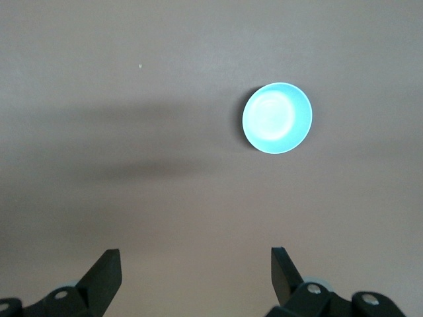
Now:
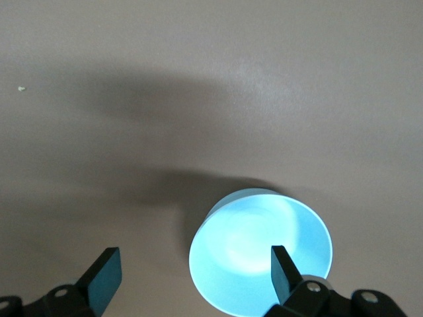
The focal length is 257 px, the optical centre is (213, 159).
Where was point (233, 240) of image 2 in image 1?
[264, 121]
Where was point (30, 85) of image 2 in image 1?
[145, 62]
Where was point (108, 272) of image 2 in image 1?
on the gripper
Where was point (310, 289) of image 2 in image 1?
on the gripper
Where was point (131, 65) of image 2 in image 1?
[192, 39]
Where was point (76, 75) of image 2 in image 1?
[167, 51]
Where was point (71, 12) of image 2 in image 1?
[159, 20]
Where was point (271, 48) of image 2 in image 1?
[260, 13]
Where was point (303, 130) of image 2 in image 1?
[286, 51]
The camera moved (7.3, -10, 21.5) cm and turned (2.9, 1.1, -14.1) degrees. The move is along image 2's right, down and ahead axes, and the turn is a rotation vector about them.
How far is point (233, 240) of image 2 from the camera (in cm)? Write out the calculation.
Same point in image 1: (264, 121)
Lens distortion: small
Corrected for the turn = (264, 121) rotated by (-2.9, -1.1, 14.1) degrees = (265, 147)
Shift in y = 147 - 240 = -93 px
Pixels from centre = 147 - 159 = -12 px
Depth = (focal length * move down - pixels from centre * move ahead) / shift = (257 * (-10) - (-12) * 21.5) / (-93) = (-2570 - (-258)) / (-93) = -2312 / (-93) = 24.9 cm
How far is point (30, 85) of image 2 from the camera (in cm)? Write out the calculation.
Same point in image 1: (145, 62)
Lens distortion: small
Corrected for the turn = (145, 62) rotated by (-2.9, -1.1, 14.1) degrees = (165, 62)
Shift in x = 165 - 30 = 135 px
Pixels from centre = 165 - 213 = -48 px
Depth = (focal length * move right - pixels from centre * move ahead) / shift = (257 * 7.3 - (-48) * 21.5) / 135 = (1876.1 - (-1032)) / 135 = 2908.1 / 135 = 21.5 cm
